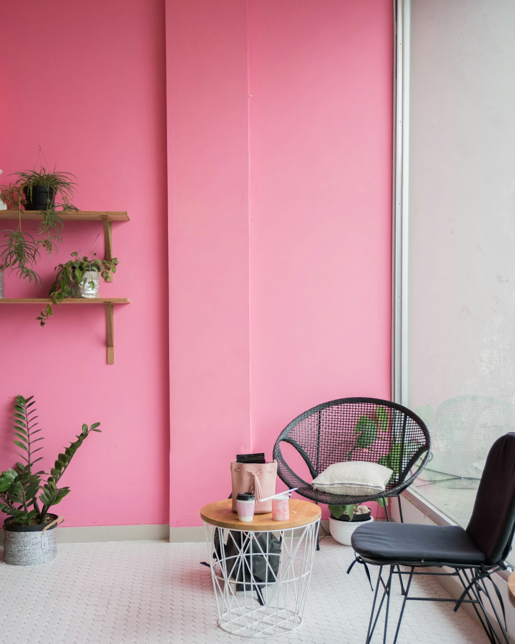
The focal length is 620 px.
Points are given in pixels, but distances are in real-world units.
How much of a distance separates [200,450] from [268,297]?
3.19 feet

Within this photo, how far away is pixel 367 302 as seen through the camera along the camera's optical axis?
371 cm

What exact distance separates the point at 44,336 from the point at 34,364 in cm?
17

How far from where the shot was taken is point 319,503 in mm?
3566

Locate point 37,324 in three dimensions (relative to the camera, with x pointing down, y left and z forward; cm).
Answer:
(2, 126, 357)

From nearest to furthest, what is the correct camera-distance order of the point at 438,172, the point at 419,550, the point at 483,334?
1. the point at 419,550
2. the point at 483,334
3. the point at 438,172

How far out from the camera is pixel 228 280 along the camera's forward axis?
3586mm

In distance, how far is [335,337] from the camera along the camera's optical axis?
146 inches

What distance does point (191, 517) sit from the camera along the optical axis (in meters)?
3.56

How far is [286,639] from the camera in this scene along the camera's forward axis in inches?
93.7

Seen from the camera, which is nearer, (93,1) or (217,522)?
(217,522)

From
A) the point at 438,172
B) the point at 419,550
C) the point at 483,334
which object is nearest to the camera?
the point at 419,550

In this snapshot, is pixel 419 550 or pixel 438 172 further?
pixel 438 172

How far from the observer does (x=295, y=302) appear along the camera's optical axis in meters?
3.69

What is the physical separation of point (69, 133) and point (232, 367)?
1.64m

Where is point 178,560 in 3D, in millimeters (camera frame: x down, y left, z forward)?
(1251, 412, 3275)

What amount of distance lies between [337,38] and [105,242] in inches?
71.4

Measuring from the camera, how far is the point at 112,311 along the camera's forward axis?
3.56 meters

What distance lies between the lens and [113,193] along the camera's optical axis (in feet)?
11.8

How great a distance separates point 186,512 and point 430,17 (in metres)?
3.01

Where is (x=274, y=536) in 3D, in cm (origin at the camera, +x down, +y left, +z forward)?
(98, -8, 285)

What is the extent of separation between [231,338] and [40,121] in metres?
1.65
